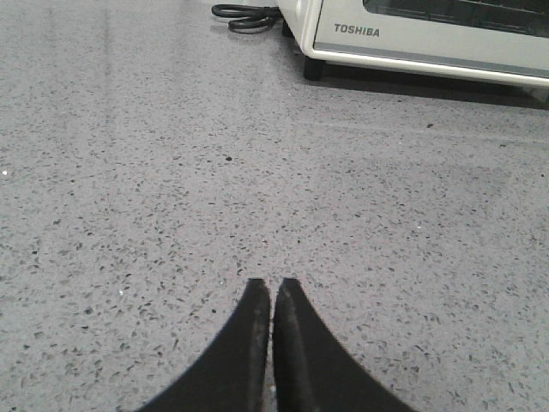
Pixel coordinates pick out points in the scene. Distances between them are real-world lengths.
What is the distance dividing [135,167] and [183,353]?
123 millimetres

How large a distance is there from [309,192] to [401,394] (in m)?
0.12

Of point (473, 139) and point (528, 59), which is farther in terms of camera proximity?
point (528, 59)

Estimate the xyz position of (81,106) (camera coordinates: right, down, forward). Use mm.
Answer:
(-133, -57, 293)

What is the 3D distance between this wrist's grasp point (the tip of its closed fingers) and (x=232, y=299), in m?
0.06

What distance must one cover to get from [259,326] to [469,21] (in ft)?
1.21

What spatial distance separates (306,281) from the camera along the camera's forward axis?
19.0cm

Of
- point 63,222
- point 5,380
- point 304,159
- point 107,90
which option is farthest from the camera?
point 107,90

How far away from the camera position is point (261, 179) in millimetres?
251

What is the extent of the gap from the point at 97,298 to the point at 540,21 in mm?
412

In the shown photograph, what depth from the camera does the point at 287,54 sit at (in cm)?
46.1

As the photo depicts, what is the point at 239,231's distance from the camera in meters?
0.21

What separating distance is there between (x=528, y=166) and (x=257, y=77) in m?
0.23

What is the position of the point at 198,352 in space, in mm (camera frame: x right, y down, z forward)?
(-28, 59, 154)

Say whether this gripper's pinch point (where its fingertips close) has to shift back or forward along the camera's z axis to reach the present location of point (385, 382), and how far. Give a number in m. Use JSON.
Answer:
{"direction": "forward", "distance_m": 0.038}

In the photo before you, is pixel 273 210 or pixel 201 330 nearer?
pixel 201 330

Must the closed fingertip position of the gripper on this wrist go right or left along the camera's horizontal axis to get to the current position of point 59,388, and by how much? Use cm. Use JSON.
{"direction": "left", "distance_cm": 6.8}

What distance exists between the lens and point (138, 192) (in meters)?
0.22

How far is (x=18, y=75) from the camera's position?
1.045ft

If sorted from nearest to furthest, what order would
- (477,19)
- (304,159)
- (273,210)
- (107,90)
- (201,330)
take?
(201,330), (273,210), (304,159), (107,90), (477,19)

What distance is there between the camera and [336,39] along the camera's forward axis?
1.196 ft

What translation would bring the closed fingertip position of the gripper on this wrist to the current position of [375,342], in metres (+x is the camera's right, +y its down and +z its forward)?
(0.040, 0.027, 0.052)

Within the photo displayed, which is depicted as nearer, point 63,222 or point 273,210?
point 63,222

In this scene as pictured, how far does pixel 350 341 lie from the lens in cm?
16.7

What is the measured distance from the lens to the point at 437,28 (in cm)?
36.6

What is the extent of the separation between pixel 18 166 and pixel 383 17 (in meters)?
0.29

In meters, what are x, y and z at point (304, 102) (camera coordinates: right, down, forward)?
(0.025, -0.073, 0.357)
